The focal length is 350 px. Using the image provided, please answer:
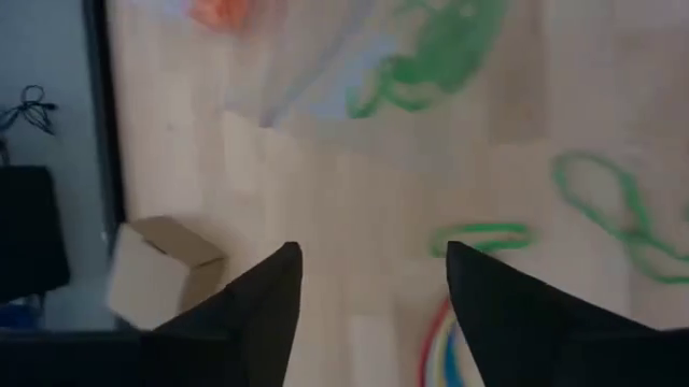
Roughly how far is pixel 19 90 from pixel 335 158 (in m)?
2.262

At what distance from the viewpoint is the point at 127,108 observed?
426 millimetres

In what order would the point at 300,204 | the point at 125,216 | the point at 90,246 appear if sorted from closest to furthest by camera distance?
the point at 300,204 → the point at 125,216 → the point at 90,246

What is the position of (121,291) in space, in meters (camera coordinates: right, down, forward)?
(-0.241, 0.102, 0.369)

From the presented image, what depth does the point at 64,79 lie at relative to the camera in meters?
1.627

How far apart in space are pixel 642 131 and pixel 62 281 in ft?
7.335

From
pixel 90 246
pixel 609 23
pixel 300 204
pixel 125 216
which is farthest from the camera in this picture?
pixel 90 246

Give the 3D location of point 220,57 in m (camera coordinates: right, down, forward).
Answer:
(-0.134, -0.147, 0.365)

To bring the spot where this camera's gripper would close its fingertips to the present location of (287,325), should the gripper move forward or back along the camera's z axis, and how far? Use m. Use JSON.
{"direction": "back", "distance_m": 0.022}

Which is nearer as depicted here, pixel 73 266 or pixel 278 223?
pixel 278 223

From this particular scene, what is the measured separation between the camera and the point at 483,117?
10.64 inches

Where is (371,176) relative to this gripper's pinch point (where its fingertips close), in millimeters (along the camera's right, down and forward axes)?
(12, -37, 200)

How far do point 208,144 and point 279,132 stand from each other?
0.092 metres

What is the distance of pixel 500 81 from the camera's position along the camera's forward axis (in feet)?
0.865

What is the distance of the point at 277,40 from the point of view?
13.29 inches

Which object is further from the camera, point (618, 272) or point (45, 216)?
point (45, 216)

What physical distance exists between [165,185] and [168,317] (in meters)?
0.153

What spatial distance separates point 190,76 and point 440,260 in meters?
0.327

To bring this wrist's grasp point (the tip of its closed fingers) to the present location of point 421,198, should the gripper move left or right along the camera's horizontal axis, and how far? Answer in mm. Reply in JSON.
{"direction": "right", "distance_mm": 52}

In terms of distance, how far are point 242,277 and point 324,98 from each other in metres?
0.266

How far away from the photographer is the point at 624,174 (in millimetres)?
238

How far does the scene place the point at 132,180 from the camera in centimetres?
43.0

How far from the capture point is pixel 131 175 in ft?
1.412

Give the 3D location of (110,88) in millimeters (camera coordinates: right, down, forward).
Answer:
(-296, -135, 431)

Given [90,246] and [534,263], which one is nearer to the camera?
[534,263]

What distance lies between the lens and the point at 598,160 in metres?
0.243

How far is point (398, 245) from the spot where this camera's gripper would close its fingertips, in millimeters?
198
